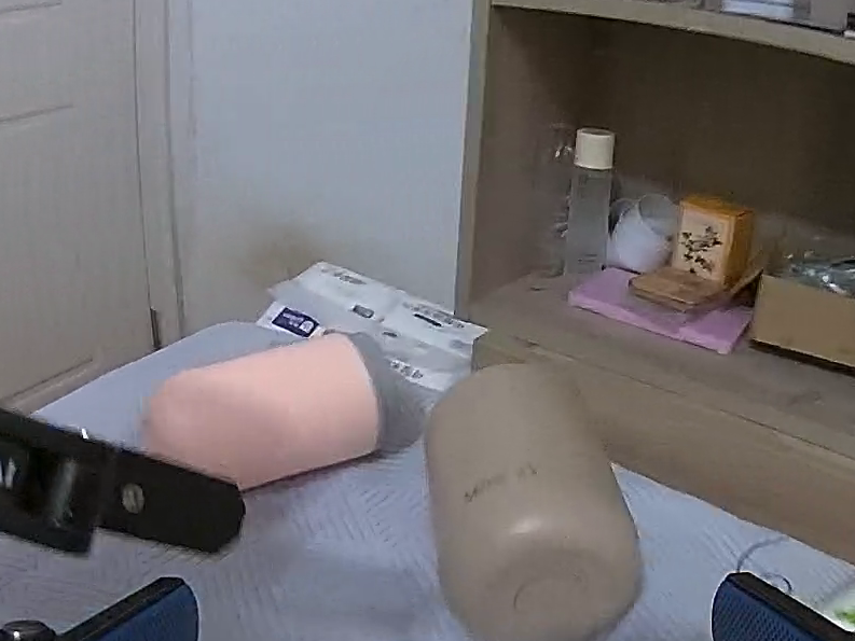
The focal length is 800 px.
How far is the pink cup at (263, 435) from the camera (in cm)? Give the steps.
Physical size ≈ 5.8 cm
Opposite edges: (243, 356), (276, 482)
Size in pixels = √((276 − 243)² + (482 − 356)²) = 130 px
Distance from the camera = focal length × physical size ÷ size in pixels = 800 × 5.8 ÷ 130 = 35.7 cm
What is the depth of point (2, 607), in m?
0.281
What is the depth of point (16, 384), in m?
1.259
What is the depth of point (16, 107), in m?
1.080
